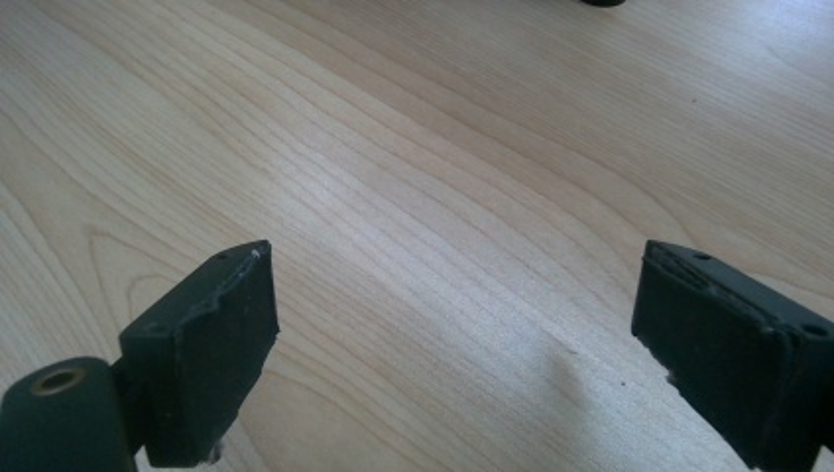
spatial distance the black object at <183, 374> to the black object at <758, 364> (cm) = 9.9
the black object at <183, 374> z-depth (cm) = 7.2
